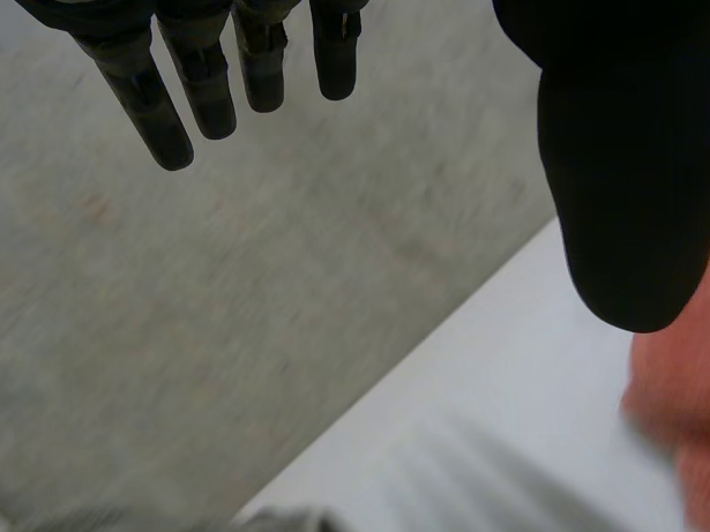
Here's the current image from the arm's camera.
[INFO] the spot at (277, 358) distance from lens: 597 mm
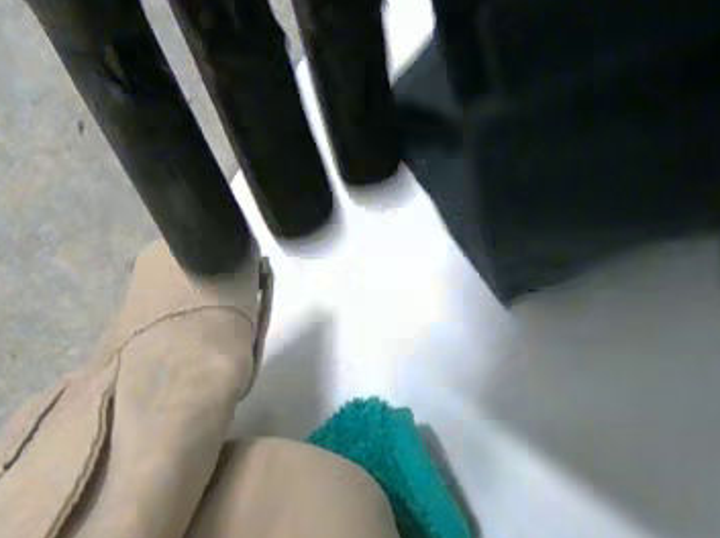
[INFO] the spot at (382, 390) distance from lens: 251 mm
